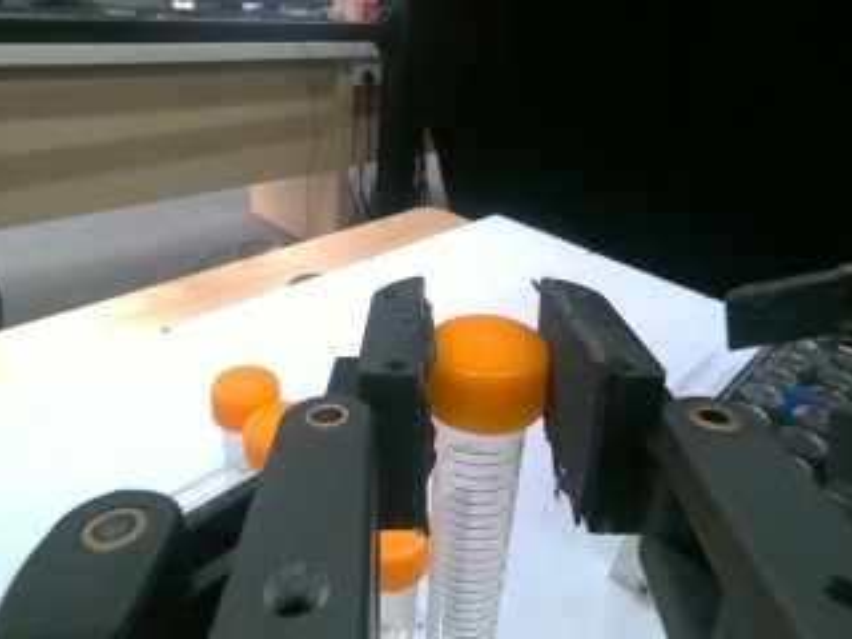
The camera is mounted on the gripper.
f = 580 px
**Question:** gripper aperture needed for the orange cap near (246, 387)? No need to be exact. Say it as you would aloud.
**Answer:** two centimetres

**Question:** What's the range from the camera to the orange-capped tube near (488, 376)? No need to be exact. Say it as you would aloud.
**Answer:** nine centimetres

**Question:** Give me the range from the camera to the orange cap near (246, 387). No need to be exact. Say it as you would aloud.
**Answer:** eighteen centimetres

